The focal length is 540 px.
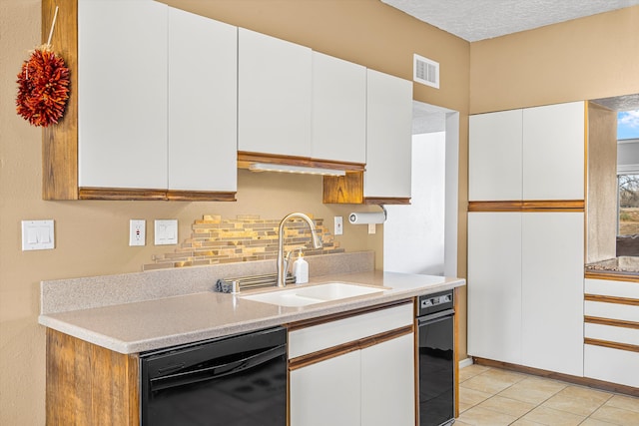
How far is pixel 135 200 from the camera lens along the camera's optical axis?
214 centimetres

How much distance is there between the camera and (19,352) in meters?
2.08

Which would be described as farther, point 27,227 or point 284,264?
point 284,264

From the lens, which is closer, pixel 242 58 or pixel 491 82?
pixel 242 58

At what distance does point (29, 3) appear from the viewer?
2125 mm

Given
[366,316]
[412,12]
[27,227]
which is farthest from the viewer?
[412,12]

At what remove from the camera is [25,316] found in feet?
6.89

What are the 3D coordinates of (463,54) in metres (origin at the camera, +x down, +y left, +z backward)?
(-1.35, -1.23, -4.62)

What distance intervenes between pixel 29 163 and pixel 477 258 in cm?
348

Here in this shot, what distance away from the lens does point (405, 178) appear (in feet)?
11.3

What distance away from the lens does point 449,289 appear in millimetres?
3227

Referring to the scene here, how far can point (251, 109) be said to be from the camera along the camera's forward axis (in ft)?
8.21

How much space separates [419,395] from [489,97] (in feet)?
8.83

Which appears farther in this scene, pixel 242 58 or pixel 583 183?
pixel 583 183

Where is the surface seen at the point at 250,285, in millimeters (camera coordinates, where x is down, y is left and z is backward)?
(375, 357, -2795)

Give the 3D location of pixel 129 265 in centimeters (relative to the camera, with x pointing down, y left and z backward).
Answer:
(24, 85, -242)

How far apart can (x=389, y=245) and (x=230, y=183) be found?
577 cm

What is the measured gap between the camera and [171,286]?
253 cm

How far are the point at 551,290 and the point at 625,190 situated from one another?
5.49 ft

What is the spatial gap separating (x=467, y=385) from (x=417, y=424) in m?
1.23

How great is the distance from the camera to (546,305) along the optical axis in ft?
13.6

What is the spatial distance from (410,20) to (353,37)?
2.39 feet

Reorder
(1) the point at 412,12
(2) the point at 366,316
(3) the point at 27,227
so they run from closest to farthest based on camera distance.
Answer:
(3) the point at 27,227
(2) the point at 366,316
(1) the point at 412,12
